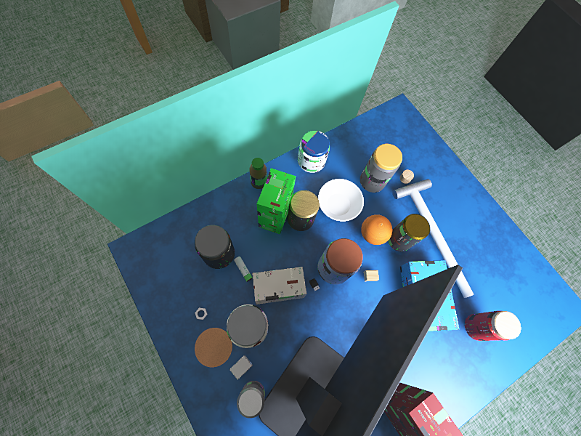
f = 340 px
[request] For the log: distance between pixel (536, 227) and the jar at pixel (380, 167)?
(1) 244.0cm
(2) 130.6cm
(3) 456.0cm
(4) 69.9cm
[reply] (2) 130.6cm
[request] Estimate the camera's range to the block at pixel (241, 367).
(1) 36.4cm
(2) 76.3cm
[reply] (2) 76.3cm
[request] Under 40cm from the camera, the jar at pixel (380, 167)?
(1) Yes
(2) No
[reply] (2) No
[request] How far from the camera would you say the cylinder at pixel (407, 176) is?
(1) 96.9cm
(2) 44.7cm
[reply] (1) 96.9cm
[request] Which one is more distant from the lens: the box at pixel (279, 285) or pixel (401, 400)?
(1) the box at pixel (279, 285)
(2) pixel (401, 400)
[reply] (1) the box at pixel (279, 285)
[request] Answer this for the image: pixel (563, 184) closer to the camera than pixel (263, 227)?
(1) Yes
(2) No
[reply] (2) No
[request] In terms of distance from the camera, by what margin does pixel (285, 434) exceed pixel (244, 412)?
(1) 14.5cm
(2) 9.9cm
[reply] (2) 9.9cm
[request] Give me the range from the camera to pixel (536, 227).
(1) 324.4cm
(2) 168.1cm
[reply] (2) 168.1cm
